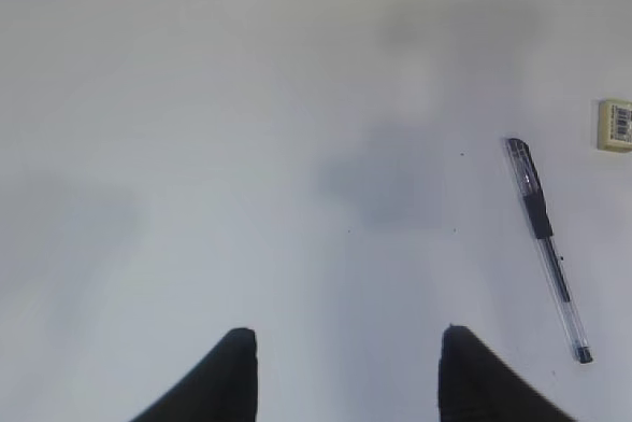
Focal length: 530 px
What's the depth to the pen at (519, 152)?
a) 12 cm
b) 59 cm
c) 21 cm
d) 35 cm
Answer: d
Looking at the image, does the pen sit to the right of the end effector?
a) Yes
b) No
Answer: a
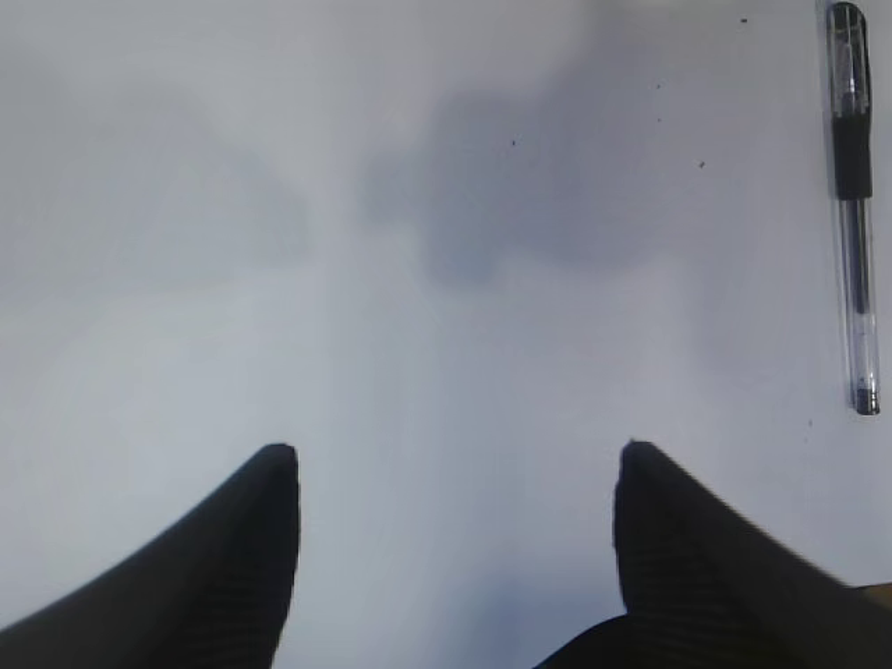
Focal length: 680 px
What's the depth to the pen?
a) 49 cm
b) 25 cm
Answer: b
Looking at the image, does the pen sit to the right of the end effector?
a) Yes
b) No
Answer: a
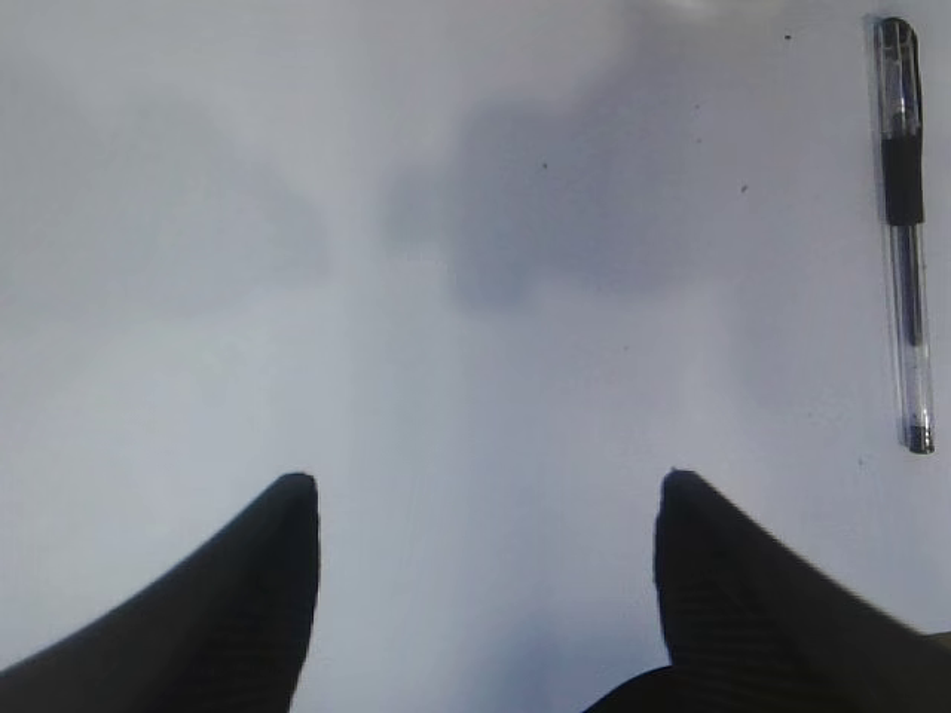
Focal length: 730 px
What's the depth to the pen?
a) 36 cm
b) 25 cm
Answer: b
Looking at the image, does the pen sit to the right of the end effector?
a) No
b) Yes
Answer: b
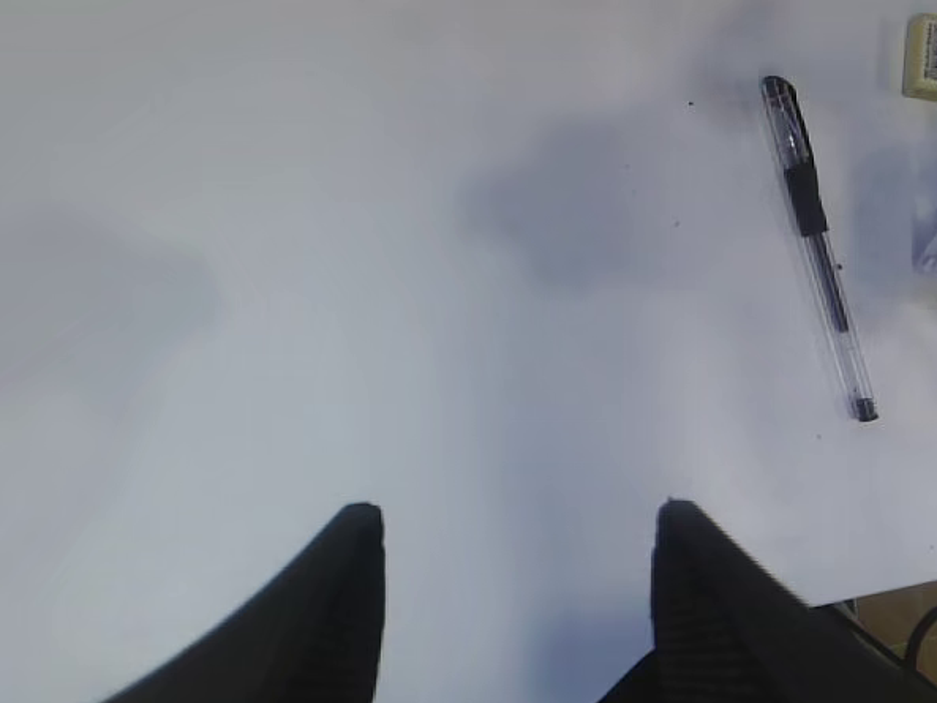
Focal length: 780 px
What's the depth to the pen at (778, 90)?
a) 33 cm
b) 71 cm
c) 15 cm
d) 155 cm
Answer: a
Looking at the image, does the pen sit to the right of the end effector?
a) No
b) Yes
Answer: b
